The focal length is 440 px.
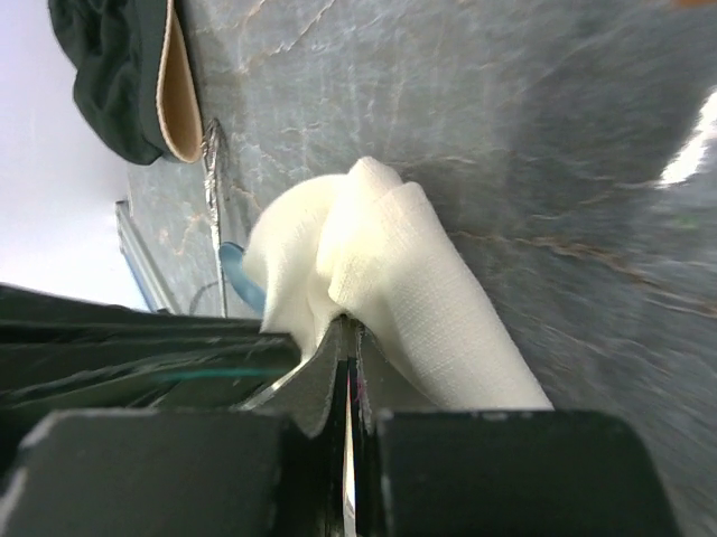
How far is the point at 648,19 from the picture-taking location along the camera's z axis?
3.06 inches

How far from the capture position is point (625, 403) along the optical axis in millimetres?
94

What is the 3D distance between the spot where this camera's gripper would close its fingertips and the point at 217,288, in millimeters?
185

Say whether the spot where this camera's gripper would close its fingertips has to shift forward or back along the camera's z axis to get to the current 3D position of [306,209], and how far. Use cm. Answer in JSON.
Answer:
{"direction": "back", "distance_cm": 2.3}

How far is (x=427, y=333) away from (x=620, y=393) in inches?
1.72

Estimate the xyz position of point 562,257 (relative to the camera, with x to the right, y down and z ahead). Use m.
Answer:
(0.047, -0.003, 0.099)

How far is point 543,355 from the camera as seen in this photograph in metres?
0.108

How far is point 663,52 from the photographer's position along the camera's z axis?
77 millimetres

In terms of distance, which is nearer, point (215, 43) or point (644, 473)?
point (644, 473)

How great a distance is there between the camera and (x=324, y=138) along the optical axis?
16.6cm

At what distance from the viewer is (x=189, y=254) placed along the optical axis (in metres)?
0.349

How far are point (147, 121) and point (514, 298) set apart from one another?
259mm

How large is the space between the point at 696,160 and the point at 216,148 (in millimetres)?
224

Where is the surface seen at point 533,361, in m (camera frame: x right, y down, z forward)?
(0.045, 0.024, 0.111)

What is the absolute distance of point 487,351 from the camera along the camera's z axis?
4.12 inches

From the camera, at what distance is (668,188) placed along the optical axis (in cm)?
8.0

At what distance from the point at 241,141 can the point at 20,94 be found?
15.65 inches

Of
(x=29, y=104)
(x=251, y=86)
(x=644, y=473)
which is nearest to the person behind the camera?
(x=644, y=473)

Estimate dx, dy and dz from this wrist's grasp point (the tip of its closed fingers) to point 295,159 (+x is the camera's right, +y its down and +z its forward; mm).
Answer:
(-24, -68, 38)

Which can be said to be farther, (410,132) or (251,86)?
(251,86)

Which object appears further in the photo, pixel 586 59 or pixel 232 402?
pixel 232 402

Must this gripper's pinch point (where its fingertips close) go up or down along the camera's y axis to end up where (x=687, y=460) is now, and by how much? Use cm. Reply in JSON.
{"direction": "down", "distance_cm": 1.7}

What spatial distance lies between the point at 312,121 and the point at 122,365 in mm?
111

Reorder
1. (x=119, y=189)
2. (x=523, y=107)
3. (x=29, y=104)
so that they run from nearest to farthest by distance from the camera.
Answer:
(x=523, y=107) → (x=29, y=104) → (x=119, y=189)

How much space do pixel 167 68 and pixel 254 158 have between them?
0.090 meters

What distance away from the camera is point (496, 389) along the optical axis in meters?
0.103

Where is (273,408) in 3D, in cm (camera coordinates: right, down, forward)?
(-1.5, 2.5, 7.8)
